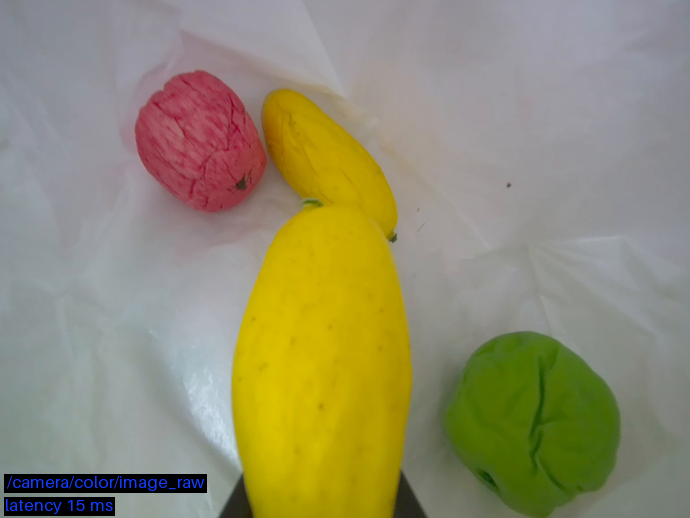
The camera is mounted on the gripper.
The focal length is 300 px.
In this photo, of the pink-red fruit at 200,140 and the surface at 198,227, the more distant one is the surface at 198,227.
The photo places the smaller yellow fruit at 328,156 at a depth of 18.5 centimeters.
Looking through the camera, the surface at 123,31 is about 24.1 centimeters away.
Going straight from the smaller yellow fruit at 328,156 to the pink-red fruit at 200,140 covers 7.2 centimeters.
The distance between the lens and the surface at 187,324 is 16.9 centimeters.
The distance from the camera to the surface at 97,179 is 18.9 centimeters.
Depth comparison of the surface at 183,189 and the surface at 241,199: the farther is the surface at 241,199.
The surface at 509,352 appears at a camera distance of 16.3 centimeters.
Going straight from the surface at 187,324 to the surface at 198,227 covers 6.0 centimeters.
